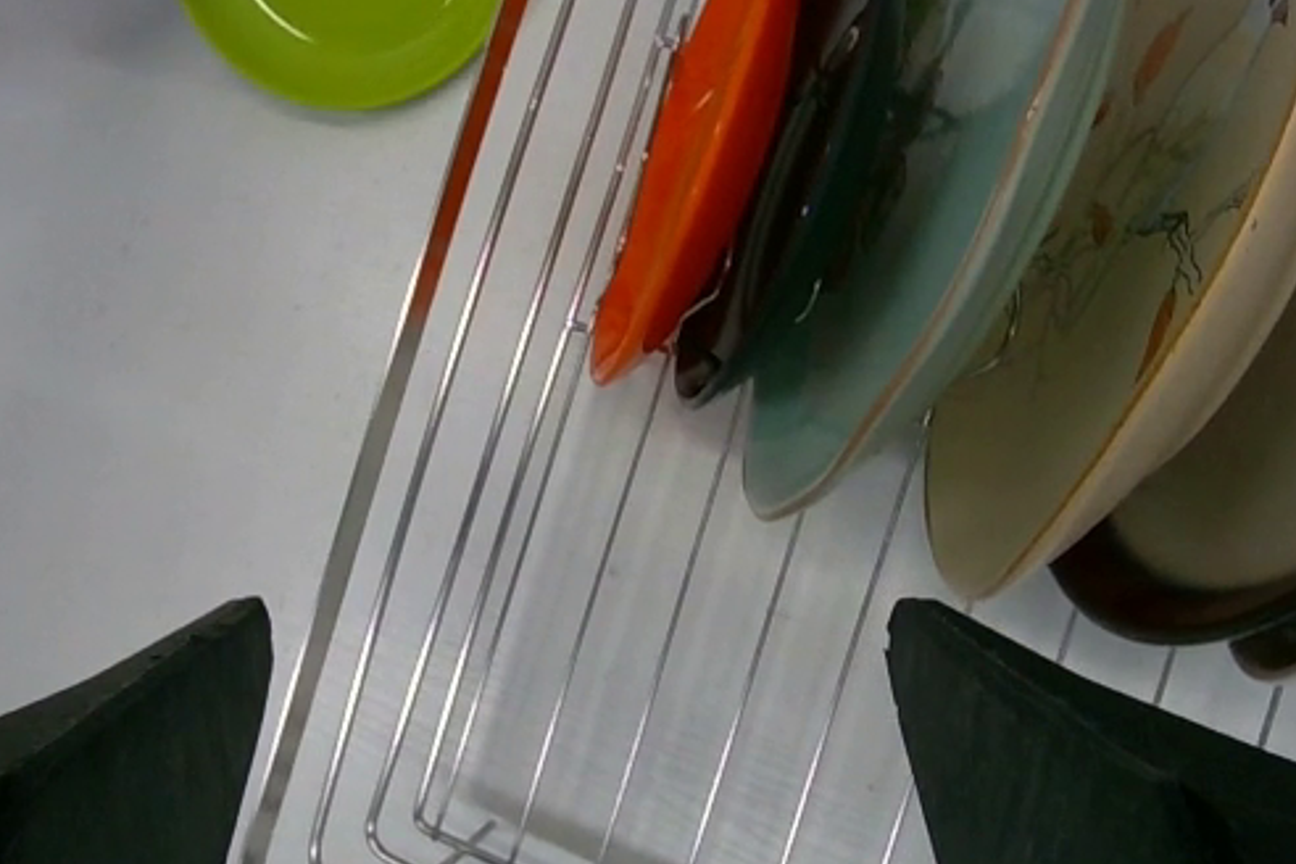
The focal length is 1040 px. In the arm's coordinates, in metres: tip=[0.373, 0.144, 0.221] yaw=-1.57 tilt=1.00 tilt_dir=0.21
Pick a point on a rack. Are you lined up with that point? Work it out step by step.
Rack: pixel (601, 725)
Where the gripper would land if it went straight down: (776, 611)
Gap right in the image ≈ -0.065 m
Gap up in the image ≈ -0.041 m
Image right, in the arm's axes = (cos(yaw), sin(yaw)) = (cos(-1.57), sin(-1.57)) = (0.001, -1.000)
Image up, in the arm's axes = (-sin(yaw), cos(yaw)) = (1.000, 0.001)
Move = gap right × image right + gap up × image up = -0.065 × (0.001, -1.000) + (-0.041) × (1.000, 0.001) = (-0.041, 0.065) m
Goal = tip + move = (0.373, 0.144) + (-0.041, 0.065) = (0.332, 0.209) m
Length of the move = √((-0.041)² + 0.065²) = 0.077 m
Lined up (within 0.02 m)? 0.077 ≥ 0.02, so no
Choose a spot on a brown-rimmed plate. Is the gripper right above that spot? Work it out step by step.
Brown-rimmed plate: pixel (1286, 522)
Where the gripper would land if it went straight down: (776, 611)
Gap right in the image ≈ 0.119 m
Gap up in the image ≈ 0.018 m
Image right, in the arm's axes = (cos(yaw), sin(yaw)) = (cos(-1.57), sin(-1.57)) = (0.001, -1.000)
Image up, in the arm's axes = (-sin(yaw), cos(yaw)) = (1.000, 0.001)
Move = gap right × image right + gap up × image up = 0.119 × (0.001, -1.000) + 0.018 × (1.000, 0.001) = (0.018, -0.119) m
Goal = tip + move = (0.373, 0.144) + (0.018, -0.119) = (0.391, 0.025) m
Length of the move = √(0.018² + (-0.119)²) = 0.120 m
Lined up (within 0.02 m)? 0.120 ≥ 0.02, so no
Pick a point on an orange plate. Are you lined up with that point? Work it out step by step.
Orange plate: pixel (704, 127)
Where the gripper would land if it went straight down: (776, 611)
Gap right in the image ≈ 0.004 m
Gap up in the image ≈ 0.118 m
Image right, in the arm's axes = (cos(yaw), sin(yaw)) = (cos(-1.57), sin(-1.57)) = (0.001, -1.000)
Image up, in the arm's axes = (-sin(yaw), cos(yaw)) = (1.000, 0.001)
Move = gap right × image right + gap up × image up = 0.004 × (0.001, -1.000) + 0.118 × (1.000, 0.001) = (0.118, -0.004) m
Goal = tip + move = (0.373, 0.144) + (0.118, -0.004) = (0.491, 0.140) m
Length of the move = √(0.118² + (-0.004)²) = 0.118 m
Lined up (within 0.02 m)? 0.118 ≥ 0.02, so no
